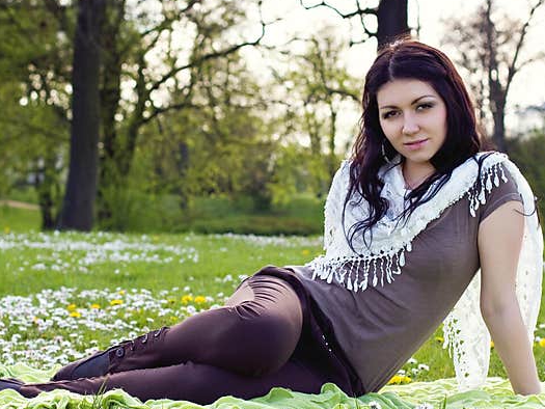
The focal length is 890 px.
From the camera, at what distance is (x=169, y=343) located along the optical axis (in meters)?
4.06

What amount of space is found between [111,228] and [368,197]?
20.3 m

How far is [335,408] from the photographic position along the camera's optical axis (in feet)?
12.1

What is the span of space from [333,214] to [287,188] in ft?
107

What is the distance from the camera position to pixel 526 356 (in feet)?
13.9

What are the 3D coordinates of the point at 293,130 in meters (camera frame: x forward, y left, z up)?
(34.40, -0.81, 2.86)

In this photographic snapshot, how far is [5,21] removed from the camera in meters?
26.3

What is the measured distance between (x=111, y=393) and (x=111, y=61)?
950 inches

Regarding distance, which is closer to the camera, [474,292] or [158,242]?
[474,292]

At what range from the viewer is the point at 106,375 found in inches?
162

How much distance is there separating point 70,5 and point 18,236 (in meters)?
11.1

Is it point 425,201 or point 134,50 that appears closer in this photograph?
point 425,201

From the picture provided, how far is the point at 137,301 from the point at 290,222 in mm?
28845

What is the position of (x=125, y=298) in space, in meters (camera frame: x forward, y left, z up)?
(8.27, 1.38, -0.88)

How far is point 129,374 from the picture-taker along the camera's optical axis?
4009 mm

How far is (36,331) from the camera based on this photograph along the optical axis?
661 cm

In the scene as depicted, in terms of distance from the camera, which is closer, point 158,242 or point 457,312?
point 457,312

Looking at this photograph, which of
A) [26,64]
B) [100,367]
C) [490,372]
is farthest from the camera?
[26,64]

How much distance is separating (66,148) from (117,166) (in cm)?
303

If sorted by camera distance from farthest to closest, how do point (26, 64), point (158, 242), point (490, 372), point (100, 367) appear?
point (26, 64)
point (158, 242)
point (490, 372)
point (100, 367)

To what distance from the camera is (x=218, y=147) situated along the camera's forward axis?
31.1 metres

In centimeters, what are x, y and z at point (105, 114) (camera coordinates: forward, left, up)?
(2886, 540, 289)

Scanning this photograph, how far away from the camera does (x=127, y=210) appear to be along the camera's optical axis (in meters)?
24.5
